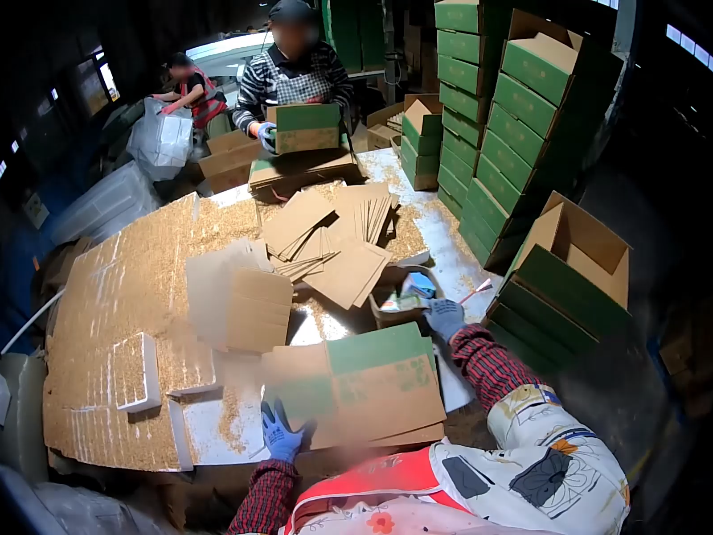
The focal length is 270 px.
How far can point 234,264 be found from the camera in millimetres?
755

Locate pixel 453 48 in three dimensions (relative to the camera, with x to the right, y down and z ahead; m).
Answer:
(0.261, -0.597, 0.531)

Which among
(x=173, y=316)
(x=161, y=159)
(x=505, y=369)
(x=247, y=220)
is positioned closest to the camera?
(x=505, y=369)

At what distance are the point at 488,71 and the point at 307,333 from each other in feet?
2.928

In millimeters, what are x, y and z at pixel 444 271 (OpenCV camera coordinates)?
(297, 15, 888)

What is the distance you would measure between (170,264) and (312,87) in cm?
95.3

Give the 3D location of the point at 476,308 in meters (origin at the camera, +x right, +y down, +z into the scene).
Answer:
(0.384, 0.132, 0.813)

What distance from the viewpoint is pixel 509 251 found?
2.533 feet

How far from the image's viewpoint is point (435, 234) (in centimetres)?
98.0

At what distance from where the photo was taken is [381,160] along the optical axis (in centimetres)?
125.5

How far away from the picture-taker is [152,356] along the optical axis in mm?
688

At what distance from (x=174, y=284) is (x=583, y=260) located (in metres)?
1.244

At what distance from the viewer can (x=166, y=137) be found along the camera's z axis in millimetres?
1394

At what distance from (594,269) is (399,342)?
4.414ft

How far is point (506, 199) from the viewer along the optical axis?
0.654 meters

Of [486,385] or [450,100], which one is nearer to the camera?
[486,385]

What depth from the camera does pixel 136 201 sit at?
1.778 metres

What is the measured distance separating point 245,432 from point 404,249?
75.0 centimetres

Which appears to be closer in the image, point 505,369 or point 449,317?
point 505,369

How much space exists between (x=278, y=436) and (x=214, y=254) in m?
0.568

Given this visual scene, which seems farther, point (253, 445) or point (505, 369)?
point (253, 445)

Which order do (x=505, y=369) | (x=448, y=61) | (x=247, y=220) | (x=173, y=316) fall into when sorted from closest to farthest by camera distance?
(x=505, y=369)
(x=448, y=61)
(x=173, y=316)
(x=247, y=220)

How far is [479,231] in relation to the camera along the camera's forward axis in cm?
84.7
